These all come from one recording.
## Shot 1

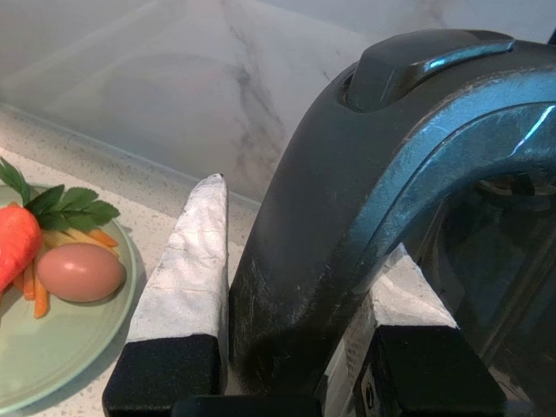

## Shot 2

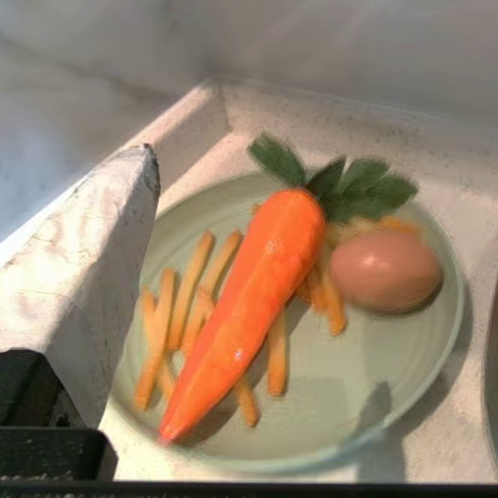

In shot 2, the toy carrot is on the right.
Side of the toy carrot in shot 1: left.
